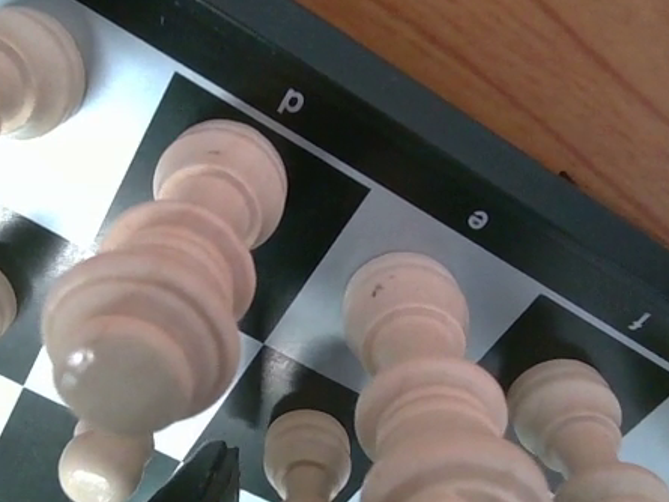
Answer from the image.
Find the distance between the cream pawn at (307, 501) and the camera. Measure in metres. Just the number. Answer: 0.088
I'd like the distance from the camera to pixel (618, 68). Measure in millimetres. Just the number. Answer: 95
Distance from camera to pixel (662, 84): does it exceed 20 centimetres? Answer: no
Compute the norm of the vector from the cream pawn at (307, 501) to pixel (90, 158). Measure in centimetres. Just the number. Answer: 6.0
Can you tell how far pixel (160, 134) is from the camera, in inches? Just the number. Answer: 3.2
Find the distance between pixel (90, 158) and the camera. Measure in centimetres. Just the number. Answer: 8.4
